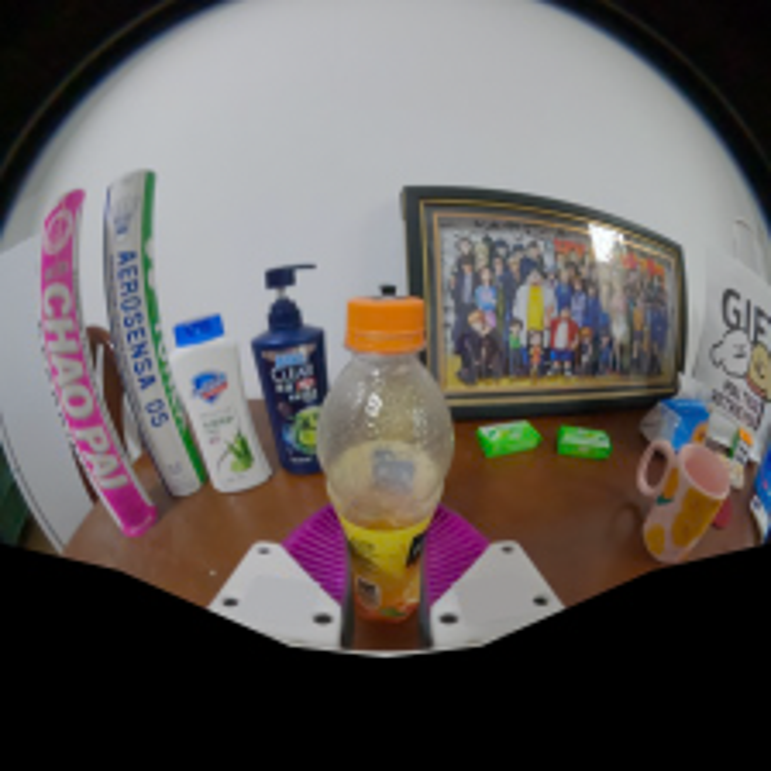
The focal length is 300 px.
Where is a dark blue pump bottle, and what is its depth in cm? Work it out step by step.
Pixel: (290, 373)
Edge pixels: (260, 375), (325, 365)
Size in pixels = √((325 - 260)² + (375 - 365)²) = 66 px
Real size ≈ 7.0 cm
Depth = focal length · real size / size in pixels = 300 · 7.0 / 66 = 31.8 cm
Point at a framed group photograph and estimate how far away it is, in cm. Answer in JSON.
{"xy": [542, 297], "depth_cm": 40.7}
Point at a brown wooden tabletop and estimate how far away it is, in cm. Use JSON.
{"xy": [569, 500], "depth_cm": 27.4}
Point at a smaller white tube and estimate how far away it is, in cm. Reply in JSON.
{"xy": [222, 404], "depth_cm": 28.1}
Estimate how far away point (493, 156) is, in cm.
38.6
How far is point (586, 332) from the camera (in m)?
0.412
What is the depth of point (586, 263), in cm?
39.0
